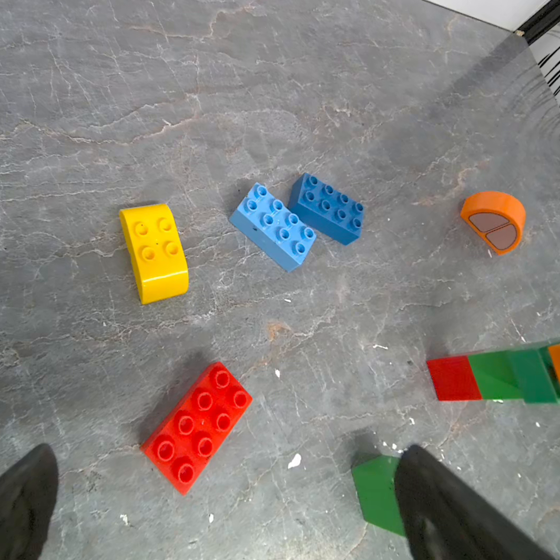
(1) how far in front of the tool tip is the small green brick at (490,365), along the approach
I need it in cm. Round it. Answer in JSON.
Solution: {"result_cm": 13}
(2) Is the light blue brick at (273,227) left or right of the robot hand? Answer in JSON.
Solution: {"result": "right"}
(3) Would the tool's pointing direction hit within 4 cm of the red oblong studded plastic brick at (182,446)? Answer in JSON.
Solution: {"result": false}
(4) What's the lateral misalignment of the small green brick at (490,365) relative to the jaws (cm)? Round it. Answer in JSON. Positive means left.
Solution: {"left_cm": -19}
